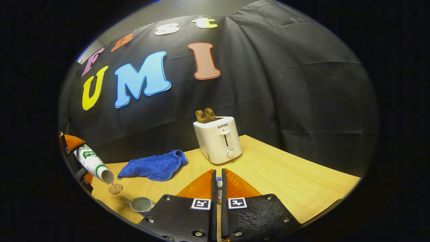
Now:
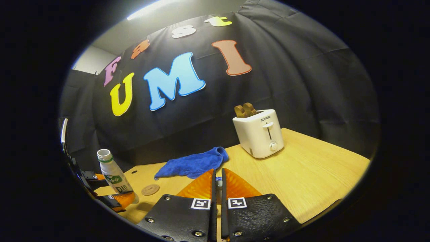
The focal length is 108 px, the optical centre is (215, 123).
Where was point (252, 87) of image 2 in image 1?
[217, 93]
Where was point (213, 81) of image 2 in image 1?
[180, 83]
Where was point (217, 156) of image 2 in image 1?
[176, 159]
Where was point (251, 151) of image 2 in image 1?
[209, 156]
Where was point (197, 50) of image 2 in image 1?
[172, 50]
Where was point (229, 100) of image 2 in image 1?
[193, 103]
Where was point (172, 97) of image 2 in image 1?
[136, 96]
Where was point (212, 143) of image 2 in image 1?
[170, 145]
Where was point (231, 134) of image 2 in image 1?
[191, 138]
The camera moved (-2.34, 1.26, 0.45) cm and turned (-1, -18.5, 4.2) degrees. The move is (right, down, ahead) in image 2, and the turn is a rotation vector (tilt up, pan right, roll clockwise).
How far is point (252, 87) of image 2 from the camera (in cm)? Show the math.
Same point in image 1: (217, 93)
Lens distortion: too large to triangulate
Depth by eye ≈ 51.1 cm
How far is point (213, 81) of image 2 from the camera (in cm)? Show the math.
Same point in image 1: (180, 83)
Lens distortion: too large to triangulate
Depth by eye ≈ 50.0 cm
